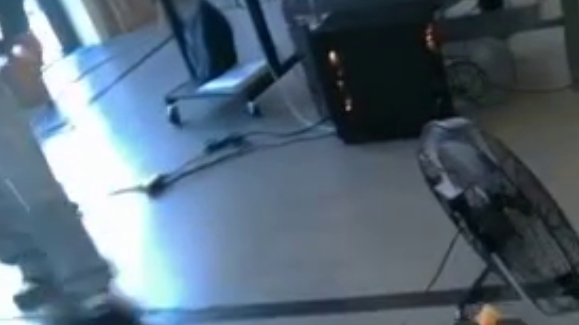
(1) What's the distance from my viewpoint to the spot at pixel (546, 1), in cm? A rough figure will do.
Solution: 308 cm
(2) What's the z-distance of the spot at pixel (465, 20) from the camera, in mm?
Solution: 2891 mm
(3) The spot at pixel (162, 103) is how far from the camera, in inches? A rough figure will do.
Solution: 160 in
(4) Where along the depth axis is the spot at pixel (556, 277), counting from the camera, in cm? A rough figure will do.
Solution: 132 cm
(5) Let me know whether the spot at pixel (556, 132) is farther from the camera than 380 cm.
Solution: no
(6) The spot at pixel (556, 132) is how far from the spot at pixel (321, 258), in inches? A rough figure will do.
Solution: 41 in
